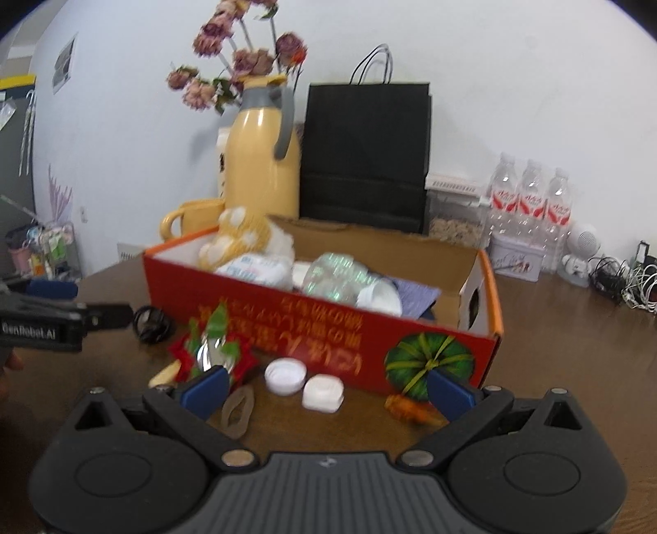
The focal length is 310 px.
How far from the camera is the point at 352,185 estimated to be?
56.5 cm

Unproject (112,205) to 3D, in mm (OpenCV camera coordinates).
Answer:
(-960, -404, 1058)

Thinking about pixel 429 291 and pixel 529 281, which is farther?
pixel 529 281

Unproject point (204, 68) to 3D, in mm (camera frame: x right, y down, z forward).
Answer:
(-379, -689, 676)

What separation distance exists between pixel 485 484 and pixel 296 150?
0.547 meters

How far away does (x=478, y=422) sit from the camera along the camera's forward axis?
67 millimetres

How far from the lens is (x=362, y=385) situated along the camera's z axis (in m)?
0.217

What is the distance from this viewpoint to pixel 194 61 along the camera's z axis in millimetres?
675

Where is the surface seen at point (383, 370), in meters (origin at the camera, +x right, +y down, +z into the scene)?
(0.037, 0.051, 0.203)

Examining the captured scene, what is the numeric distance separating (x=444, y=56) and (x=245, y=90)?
0.427 m

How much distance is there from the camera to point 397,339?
0.188 metres

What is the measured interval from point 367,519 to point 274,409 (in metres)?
0.171

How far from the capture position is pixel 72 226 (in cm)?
126.0

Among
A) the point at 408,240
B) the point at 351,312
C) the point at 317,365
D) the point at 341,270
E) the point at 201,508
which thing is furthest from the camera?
the point at 408,240

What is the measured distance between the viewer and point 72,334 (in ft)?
0.421

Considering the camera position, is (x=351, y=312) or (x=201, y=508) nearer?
(x=201, y=508)

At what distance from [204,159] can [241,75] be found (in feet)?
1.323

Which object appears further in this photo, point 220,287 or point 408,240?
point 408,240

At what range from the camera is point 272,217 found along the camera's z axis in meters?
0.454

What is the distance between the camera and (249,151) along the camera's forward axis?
0.457m

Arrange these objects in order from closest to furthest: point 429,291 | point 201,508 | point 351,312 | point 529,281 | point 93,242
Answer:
point 201,508 → point 351,312 → point 429,291 → point 529,281 → point 93,242
